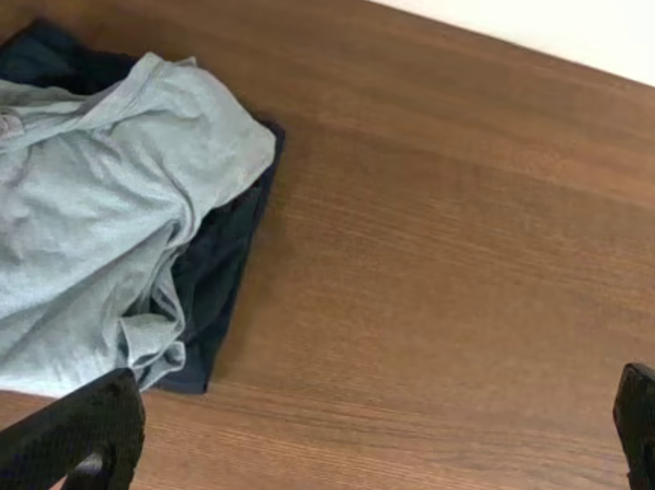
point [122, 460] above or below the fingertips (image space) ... Below
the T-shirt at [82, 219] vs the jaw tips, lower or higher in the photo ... Higher
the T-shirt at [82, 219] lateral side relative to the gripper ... Left
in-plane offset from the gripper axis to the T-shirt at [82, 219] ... Left: 20.0 cm / down: 7.0 cm
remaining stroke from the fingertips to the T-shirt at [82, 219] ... 21.9 cm
